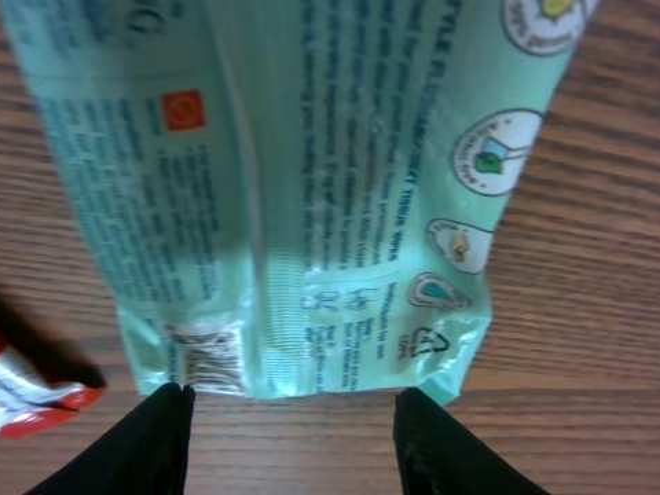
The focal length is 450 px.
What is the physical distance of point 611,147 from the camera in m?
0.091

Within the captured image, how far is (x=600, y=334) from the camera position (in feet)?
0.406

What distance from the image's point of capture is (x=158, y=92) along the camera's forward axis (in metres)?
0.058

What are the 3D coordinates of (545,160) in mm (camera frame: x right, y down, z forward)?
(43, -17, 92)

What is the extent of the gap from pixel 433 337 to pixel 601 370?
0.222 ft

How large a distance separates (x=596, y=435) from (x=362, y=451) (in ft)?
0.253

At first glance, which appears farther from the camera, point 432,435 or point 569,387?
point 569,387

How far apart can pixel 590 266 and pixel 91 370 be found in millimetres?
133

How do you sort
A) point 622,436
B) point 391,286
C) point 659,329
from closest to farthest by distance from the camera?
1. point 391,286
2. point 659,329
3. point 622,436

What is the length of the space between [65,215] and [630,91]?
0.113 meters

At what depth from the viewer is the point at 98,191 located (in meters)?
0.067

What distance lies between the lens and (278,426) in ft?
0.464

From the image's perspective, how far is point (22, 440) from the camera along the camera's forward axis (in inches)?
5.53

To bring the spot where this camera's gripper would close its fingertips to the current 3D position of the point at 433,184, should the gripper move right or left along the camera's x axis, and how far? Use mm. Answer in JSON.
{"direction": "right", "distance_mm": 23}

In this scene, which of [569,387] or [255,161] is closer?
[255,161]

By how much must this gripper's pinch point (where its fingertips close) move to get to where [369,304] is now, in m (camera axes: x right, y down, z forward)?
(0.015, -0.023, -0.007)

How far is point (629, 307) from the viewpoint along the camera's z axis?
118 millimetres

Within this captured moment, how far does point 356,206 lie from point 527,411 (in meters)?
0.107

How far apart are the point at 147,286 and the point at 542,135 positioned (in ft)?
0.265

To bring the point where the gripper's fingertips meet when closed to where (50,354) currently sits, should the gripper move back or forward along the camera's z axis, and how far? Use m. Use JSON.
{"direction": "forward", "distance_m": 0.022}

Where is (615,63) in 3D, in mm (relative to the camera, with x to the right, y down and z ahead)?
(50, -32, 81)

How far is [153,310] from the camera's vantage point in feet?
0.282

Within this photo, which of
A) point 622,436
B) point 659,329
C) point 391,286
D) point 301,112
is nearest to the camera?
point 301,112

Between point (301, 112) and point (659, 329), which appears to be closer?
point (301, 112)

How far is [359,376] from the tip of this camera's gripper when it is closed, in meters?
0.017

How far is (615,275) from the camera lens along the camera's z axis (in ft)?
0.365

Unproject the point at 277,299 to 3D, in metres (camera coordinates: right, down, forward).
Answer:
(-0.010, 0.010, 0.084)
